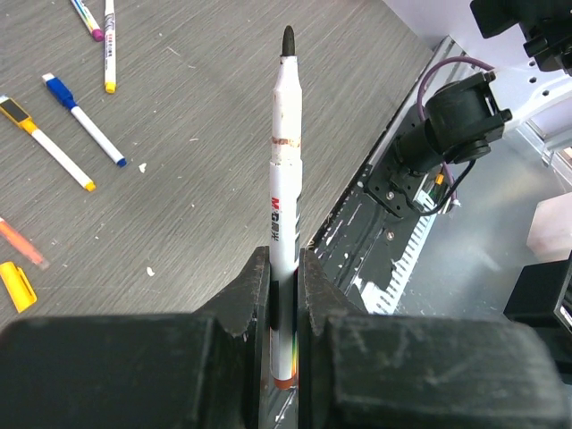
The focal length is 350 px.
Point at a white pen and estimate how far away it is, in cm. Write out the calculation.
Pixel: (56, 87)
Edges: (45, 74), (125, 164)
Size in pixels = √((125 − 45)² + (164 − 74)²) = 120 px
Real size ≈ 11.2 cm
Distance = focal length × real size / size in pixels = 350 × 11.2 / 120 = 32.7 cm
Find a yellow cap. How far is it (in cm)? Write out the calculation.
Pixel: (21, 290)
Edges: (6, 263), (28, 306)
Size in pixels = √((28 − 6)² + (306 − 263)²) = 48 px
Real size ≈ 4.0 cm
Distance = focal length × real size / size in pixels = 350 × 4.0 / 48 = 29.2 cm
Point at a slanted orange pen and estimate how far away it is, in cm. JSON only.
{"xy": [9, 232], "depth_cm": 28.9}
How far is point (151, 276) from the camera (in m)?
0.332
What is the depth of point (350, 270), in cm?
42.4
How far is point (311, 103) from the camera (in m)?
0.473
